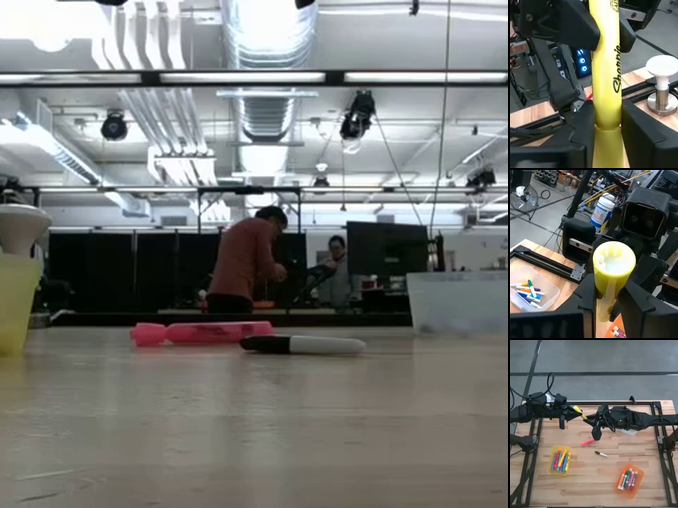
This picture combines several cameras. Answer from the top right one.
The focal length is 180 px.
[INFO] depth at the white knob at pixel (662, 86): 53.8 centimetres
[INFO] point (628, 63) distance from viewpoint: 248.2 centimetres
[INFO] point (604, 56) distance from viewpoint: 9.5 centimetres
